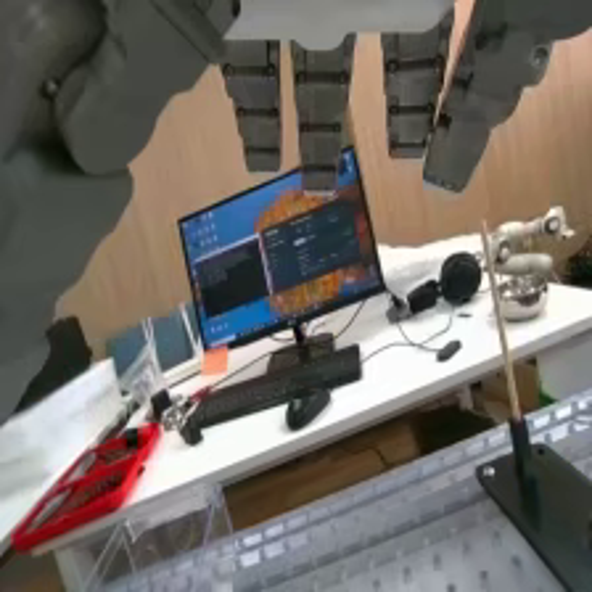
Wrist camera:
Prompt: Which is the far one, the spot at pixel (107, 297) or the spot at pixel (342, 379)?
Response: the spot at pixel (107, 297)

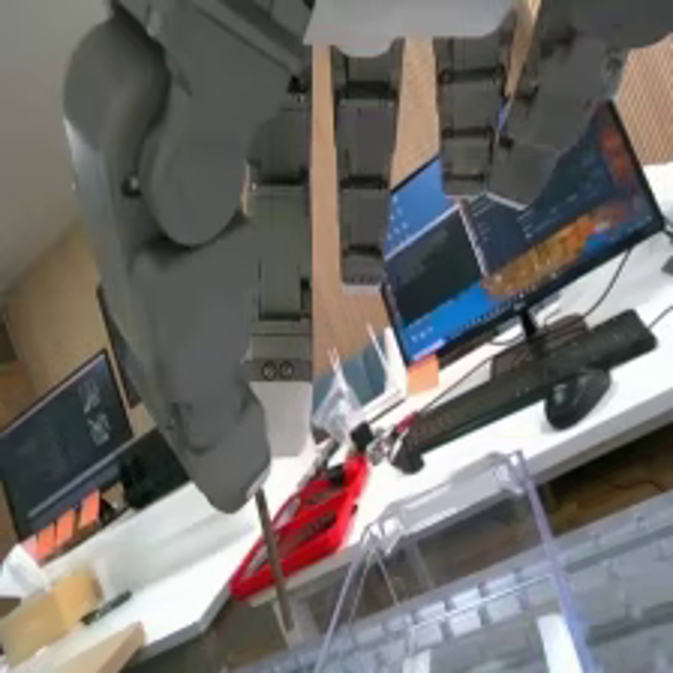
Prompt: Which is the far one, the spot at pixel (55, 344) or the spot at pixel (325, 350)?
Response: the spot at pixel (55, 344)

